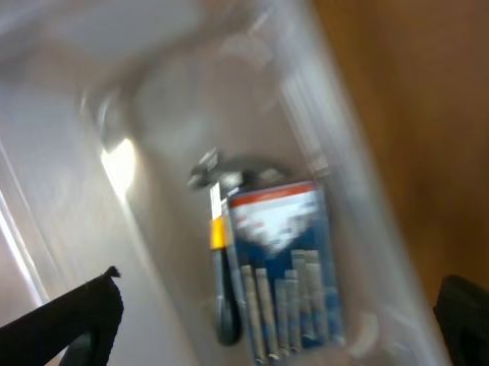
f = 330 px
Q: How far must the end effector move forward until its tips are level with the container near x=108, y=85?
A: 20.1 centimeters
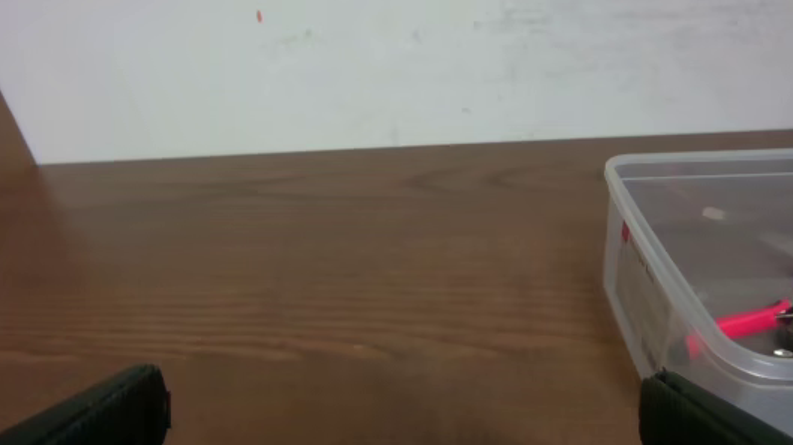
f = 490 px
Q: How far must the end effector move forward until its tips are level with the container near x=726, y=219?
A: 23.1 centimeters
